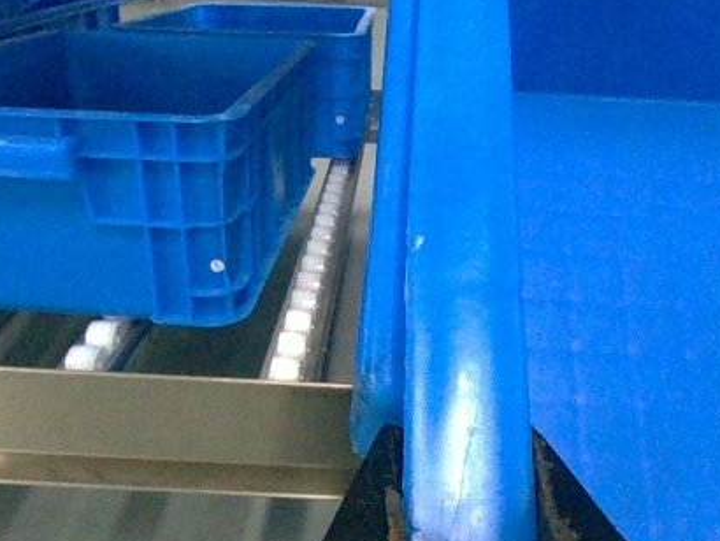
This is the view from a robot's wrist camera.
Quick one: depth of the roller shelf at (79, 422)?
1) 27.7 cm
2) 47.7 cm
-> 2) 47.7 cm
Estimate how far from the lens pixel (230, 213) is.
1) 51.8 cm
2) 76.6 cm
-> 1) 51.8 cm
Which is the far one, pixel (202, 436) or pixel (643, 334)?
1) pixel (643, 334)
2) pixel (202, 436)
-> 2) pixel (202, 436)
